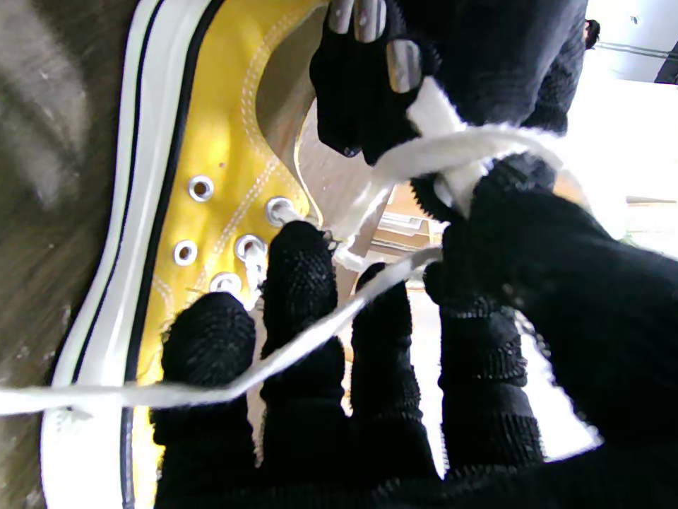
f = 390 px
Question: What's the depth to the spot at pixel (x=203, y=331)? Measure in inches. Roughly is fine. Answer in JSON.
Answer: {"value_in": 4}

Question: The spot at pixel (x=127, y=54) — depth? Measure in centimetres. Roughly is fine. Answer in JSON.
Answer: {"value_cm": 14}

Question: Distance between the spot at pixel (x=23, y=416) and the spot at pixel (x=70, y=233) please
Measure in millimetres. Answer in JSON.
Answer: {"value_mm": 67}

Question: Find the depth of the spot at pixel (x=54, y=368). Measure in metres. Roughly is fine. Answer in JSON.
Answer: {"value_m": 0.15}

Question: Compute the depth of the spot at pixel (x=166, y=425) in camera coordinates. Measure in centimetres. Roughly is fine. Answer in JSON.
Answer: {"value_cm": 10}

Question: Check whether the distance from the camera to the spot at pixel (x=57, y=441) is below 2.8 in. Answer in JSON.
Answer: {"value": false}

